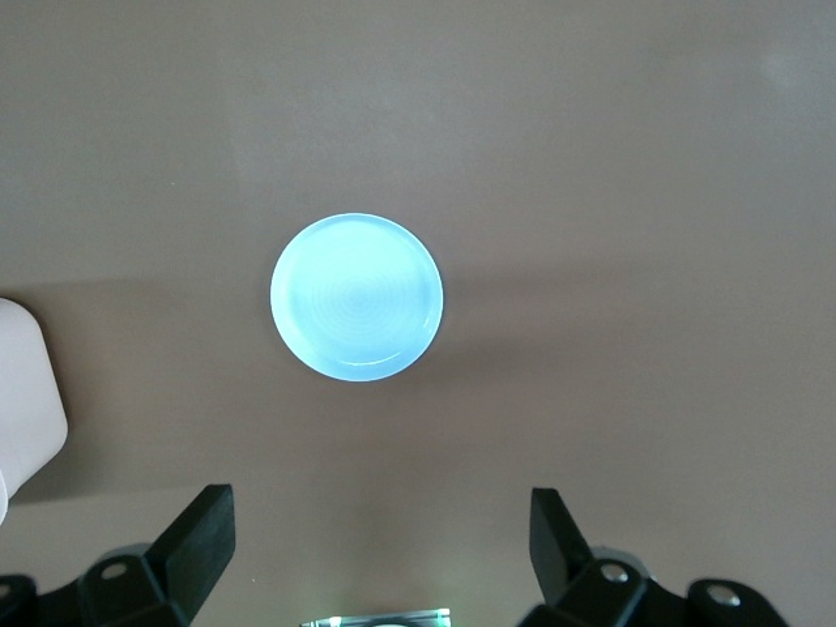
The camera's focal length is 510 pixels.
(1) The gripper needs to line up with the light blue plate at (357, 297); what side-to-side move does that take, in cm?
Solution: 5.6 cm to the left
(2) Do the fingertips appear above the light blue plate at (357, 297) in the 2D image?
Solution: No
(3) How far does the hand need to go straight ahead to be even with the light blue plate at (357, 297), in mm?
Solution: Approx. 399 mm
